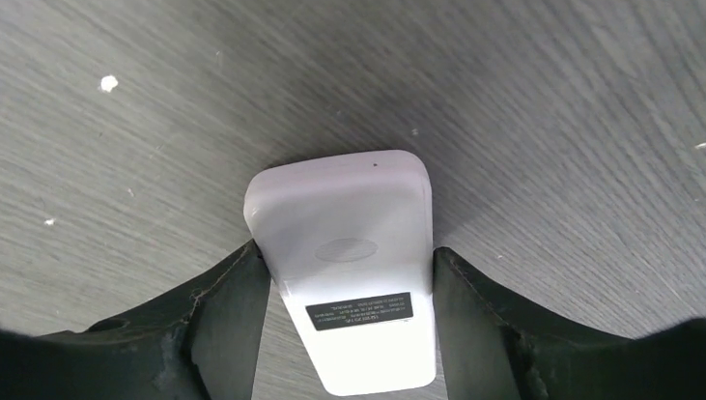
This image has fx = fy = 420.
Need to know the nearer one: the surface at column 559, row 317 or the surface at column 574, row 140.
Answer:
the surface at column 559, row 317
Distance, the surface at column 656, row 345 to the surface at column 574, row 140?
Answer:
10 cm
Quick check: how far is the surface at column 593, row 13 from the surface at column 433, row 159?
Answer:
6 cm
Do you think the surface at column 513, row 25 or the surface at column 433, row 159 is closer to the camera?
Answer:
the surface at column 513, row 25
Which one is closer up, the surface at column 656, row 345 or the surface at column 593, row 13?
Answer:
the surface at column 656, row 345
